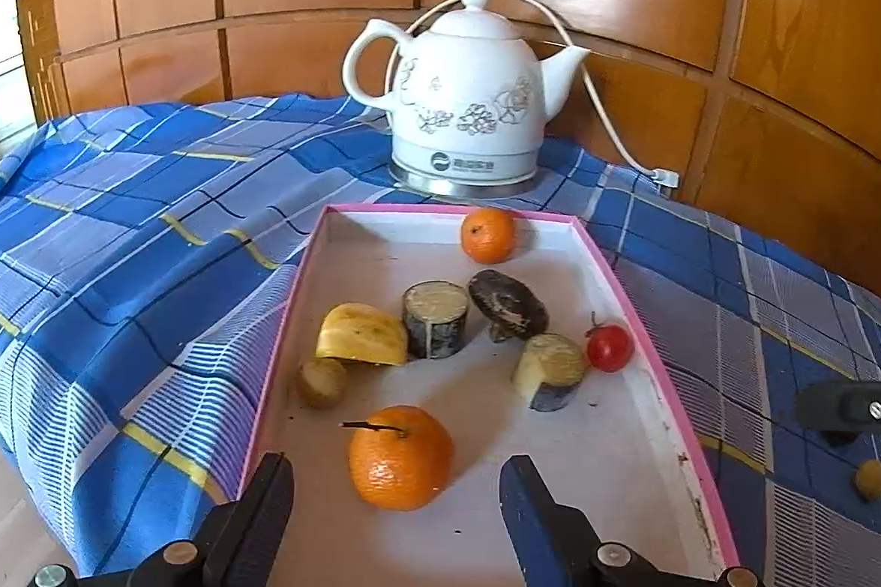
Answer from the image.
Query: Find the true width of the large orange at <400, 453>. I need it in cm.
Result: Roughly 3.9 centimeters.
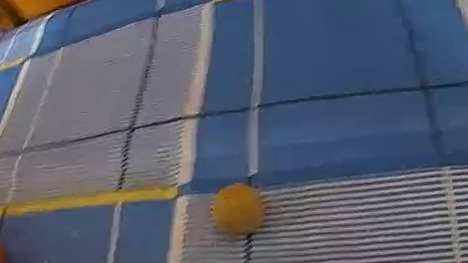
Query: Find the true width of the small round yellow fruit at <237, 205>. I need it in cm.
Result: Roughly 2.4 centimeters.
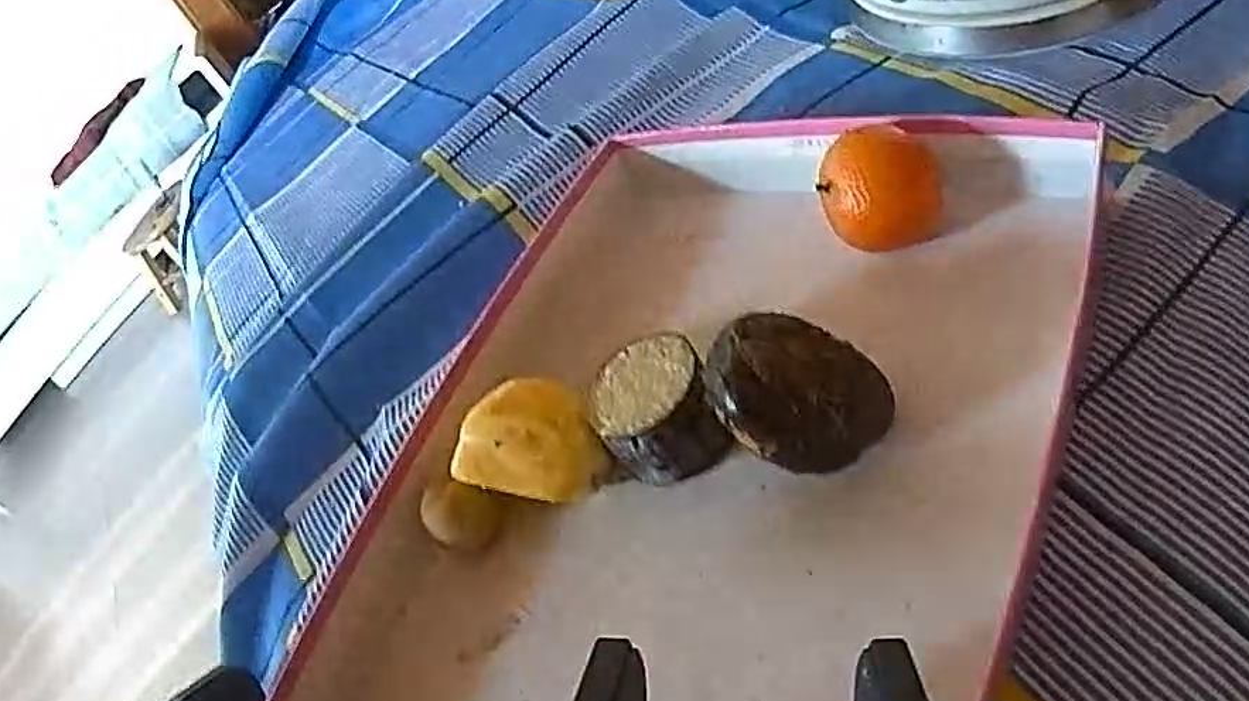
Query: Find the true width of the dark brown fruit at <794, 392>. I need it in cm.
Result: Roughly 4.7 centimeters.
